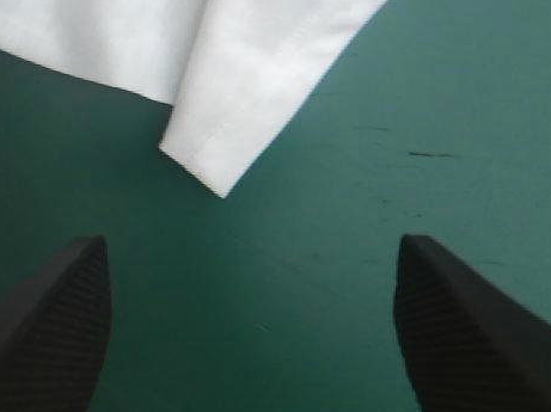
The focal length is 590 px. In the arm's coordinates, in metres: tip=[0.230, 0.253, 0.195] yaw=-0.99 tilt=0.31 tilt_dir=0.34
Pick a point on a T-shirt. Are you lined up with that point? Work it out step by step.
T-shirt: at (219, 157)
Spot straight below the gripper: (224, 189)
Offset right in the image ≈ -0.002 m
Offset up in the image ≈ 0.013 m
Image right, in the arm's axes = (cos(yaw), sin(yaw)) = (cos(-0.99), sin(-0.99)) = (0.549, -0.836)
Image up, in the arm's axes = (-sin(yaw), cos(yaw)) = (0.836, 0.549)
Move = offset right × image right + offset up × image up = -0.002 × (0.549, -0.836) + 0.013 × (0.836, 0.549) = (0.010, 0.009) m
New position = tip + move = (0.230, 0.253) + (0.010, 0.009) = (0.240, 0.262) m
Length of the move = √(0.010² + 0.009²) = 0.013 m
Lined up (within 0.02 m)? 0.013 < 0.02, so yes
